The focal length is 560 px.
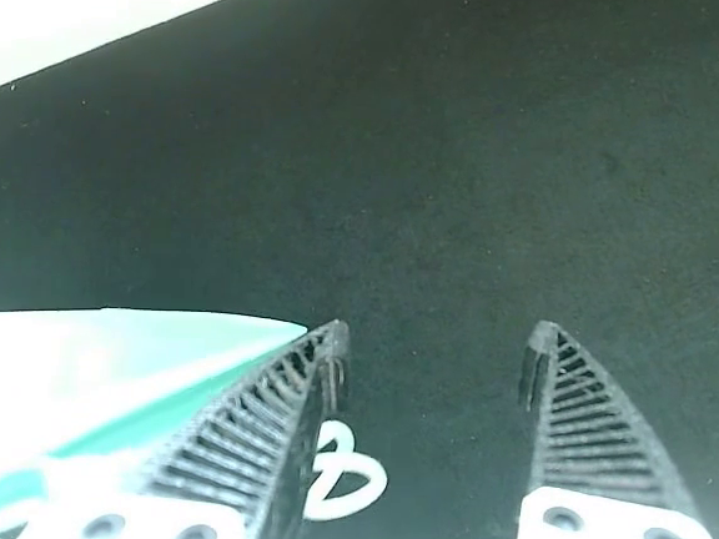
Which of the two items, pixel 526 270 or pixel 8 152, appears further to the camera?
pixel 8 152

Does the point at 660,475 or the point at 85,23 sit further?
the point at 85,23

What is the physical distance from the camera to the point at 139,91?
0.392 metres

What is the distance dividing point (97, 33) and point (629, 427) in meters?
0.423

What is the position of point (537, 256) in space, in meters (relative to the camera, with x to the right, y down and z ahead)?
(0.091, -0.007, 0.285)

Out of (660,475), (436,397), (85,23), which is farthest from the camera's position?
(85,23)

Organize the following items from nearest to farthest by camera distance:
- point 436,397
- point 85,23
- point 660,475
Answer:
1. point 660,475
2. point 436,397
3. point 85,23

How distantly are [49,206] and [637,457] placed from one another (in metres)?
0.390

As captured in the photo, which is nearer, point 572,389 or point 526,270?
point 572,389

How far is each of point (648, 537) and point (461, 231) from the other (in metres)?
0.236

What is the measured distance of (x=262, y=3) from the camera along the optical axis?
1.283ft

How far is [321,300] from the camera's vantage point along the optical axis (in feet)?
1.014

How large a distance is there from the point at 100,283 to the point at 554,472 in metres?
0.324

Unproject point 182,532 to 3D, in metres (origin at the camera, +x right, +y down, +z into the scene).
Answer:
(-0.023, 0.034, 0.075)

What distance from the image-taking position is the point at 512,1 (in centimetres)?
34.0

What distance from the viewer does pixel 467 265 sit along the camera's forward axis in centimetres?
29.4

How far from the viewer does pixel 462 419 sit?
27.0 centimetres

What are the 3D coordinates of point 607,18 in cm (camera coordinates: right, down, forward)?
(14.4, -14.6, 31.9)

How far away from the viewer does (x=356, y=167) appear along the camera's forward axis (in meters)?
0.330

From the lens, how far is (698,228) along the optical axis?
26.8 cm

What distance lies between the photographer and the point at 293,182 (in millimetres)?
338

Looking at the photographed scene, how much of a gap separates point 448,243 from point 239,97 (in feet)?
0.574
